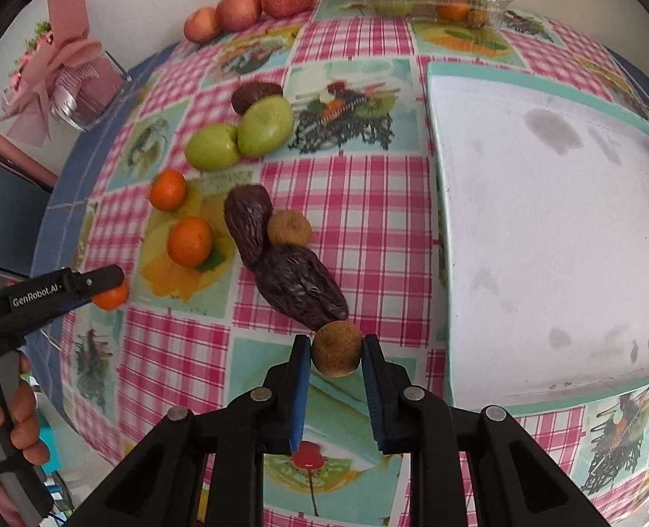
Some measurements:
<question>camera to pixel column 355, row 423 distance pls
Don't use digits.</question>
<answer>Fourteen centimetres.</answer>
<question>Camera distance of pixel column 159, row 82? Don't use digits.</question>
<answer>Thirty-one centimetres.</answer>
<question>Would pixel column 243, row 248 be more than 10 centimetres from the camera in this shot? Answer yes or no.</question>
<answer>Yes.</answer>
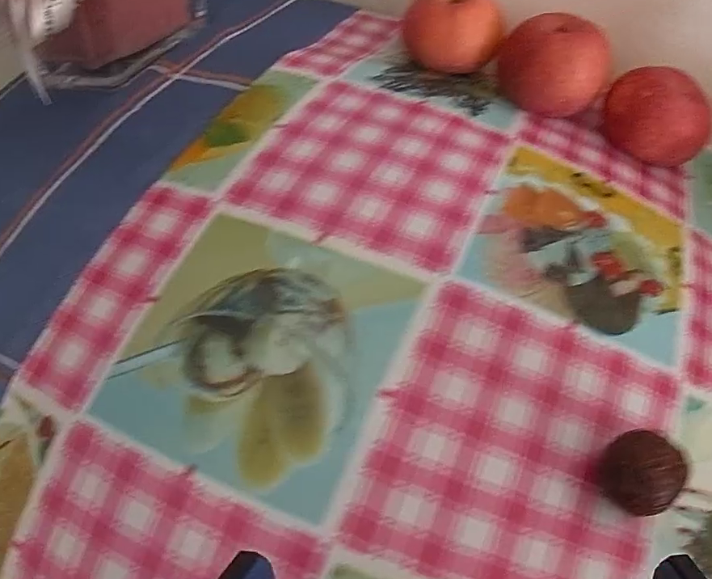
<question>camera to pixel column 69, row 441 distance pls
Don't use digits.</question>
<answer>Eighteen centimetres.</answer>
<question>Camera distance of pixel column 548, row 67? Don't use digits.</question>
<answer>Twenty-eight centimetres.</answer>
<question>Would pixel column 595, row 254 be more than 20 centimetres from the camera in this shot? Answer yes or no.</question>
<answer>Yes.</answer>
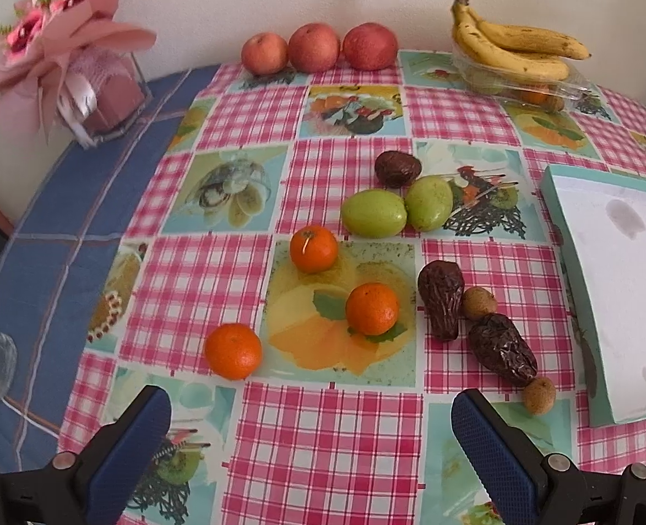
<question>camera to pixel column 457, row 344 distance pls
Don't use digits.</question>
<answer>Twenty-two centimetres.</answer>
<question>Camera distance of pixel column 41, row 297? Don't use digits.</question>
<answer>Twenty-nine centimetres.</answer>
<question>Would pixel column 501, row 55 be more than 20 centimetres from the camera in this shot? Answer yes or no.</question>
<answer>Yes.</answer>
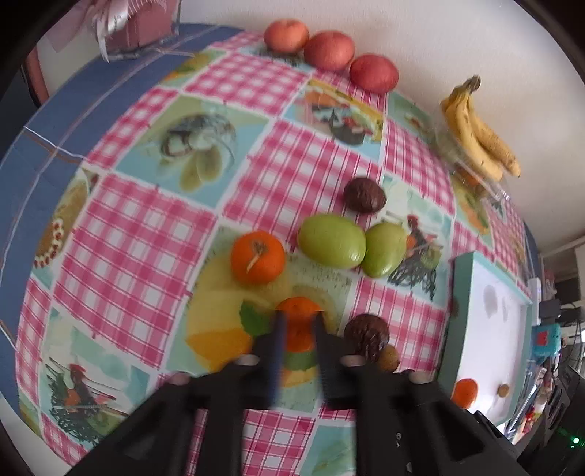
<question>camera to pixel column 163, row 93 distance pls
Don't use digits.</question>
<answer>Eighteen centimetres.</answer>
<question>Camera distance of pixel column 267, row 128? Don't use digits.</question>
<answer>Twenty centimetres.</answer>
<question>Would pixel column 174, row 353 be more than 5.8 centimetres from the camera in this shot? Answer yes or no.</question>
<answer>Yes.</answer>
